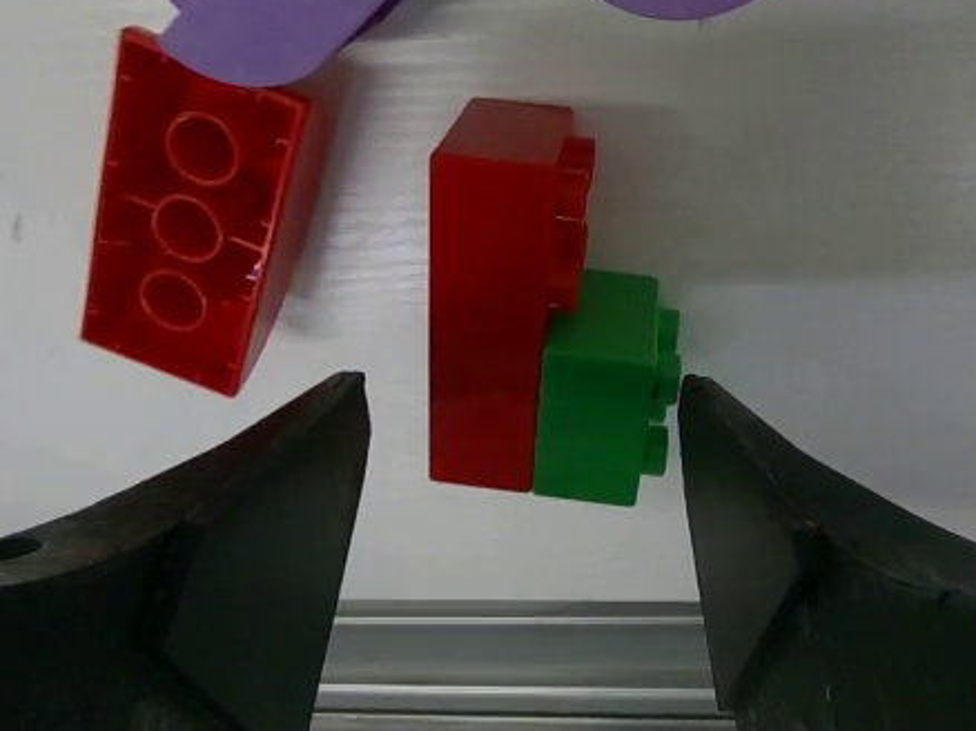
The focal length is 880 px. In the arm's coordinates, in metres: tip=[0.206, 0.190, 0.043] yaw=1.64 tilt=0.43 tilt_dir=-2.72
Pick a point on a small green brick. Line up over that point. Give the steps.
Small green brick: pixel (607, 393)
Going straight down, the gripper lands at: (520, 396)
Offset right in the picture ≈ 0.015 m
Offset up in the picture ≈ 0.002 m
Picture right, in the arm's axes = (cos(yaw), sin(yaw)) = (cos(1.64), sin(1.64)) = (-0.069, 0.998)
Picture up, in the arm's axes = (-sin(yaw), cos(yaw)) = (-0.998, -0.069)
Move = offset right × picture right + offset up × picture up = 0.015 × (-0.069, 0.998) + 0.002 × (-0.998, -0.069) = (-0.003, 0.015) m
New position = tip + move = (0.206, 0.190) + (-0.003, 0.015) = (0.203, 0.205) m
Distance to move = √((-0.003)² + 0.015²) = 0.015 m
Lined up already (within 0.02 m)? 0.015 < 0.02, so yes
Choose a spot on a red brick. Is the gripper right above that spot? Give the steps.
Red brick: pixel (502, 281)
Going straight down, the gripper lands at: (520, 396)
Offset right in the picture ≈ -0.002 m
Offset up in the picture ≈ 0.022 m
Picture right, in the arm's axes = (cos(yaw), sin(yaw)) = (cos(1.64), sin(1.64)) = (-0.069, 0.998)
Picture up, in the arm's axes = (-sin(yaw), cos(yaw)) = (-0.998, -0.069)
Move = offset right × picture right + offset up × picture up = -0.002 × (-0.069, 0.998) + 0.022 × (-0.998, -0.069) = (-0.022, -0.004) m
New position = tip + move = (0.206, 0.190) + (-0.022, -0.004) = (0.184, 0.186) m
Distance to move = √((-0.022)² + (-0.004)²) = 0.022 m
Lined up (within 0.02 m)? 0.022 ≥ 0.02, so no
